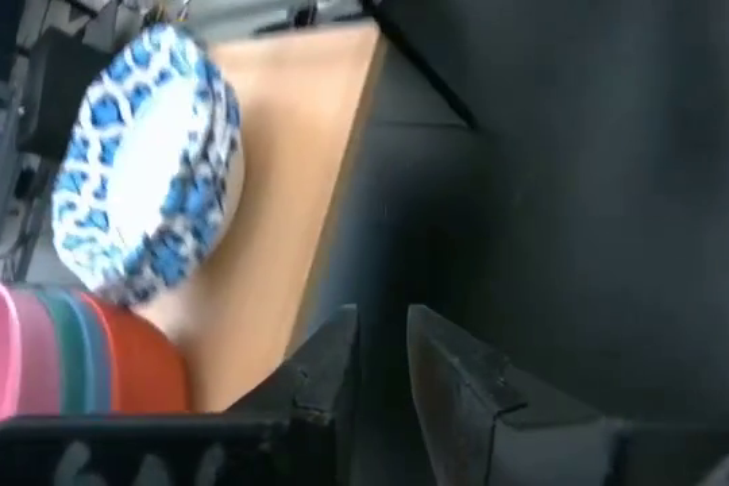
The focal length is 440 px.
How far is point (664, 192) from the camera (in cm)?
28.9
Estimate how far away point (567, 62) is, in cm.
34.3
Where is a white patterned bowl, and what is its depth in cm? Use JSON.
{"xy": [146, 193], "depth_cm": 34.0}
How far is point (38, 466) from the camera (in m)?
0.036
